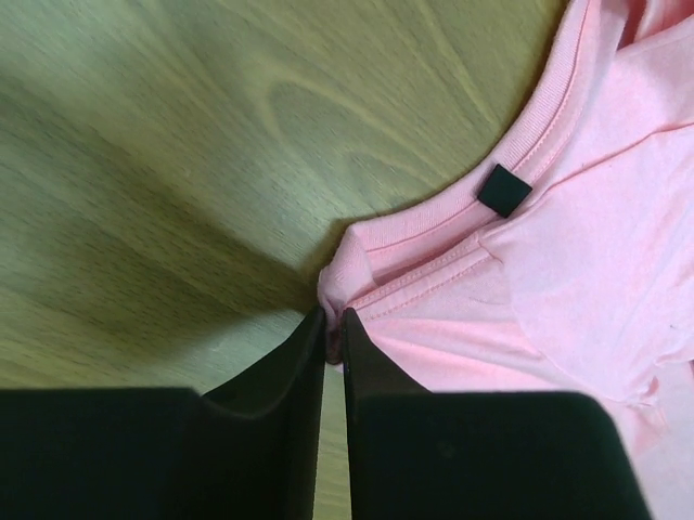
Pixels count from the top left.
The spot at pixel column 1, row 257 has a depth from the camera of 11 cm.
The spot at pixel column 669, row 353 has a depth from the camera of 28 cm.
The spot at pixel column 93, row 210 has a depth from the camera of 12 cm.
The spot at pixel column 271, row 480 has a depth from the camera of 7 cm.
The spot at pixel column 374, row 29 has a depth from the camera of 13 cm.
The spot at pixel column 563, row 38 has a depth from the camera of 16 cm.
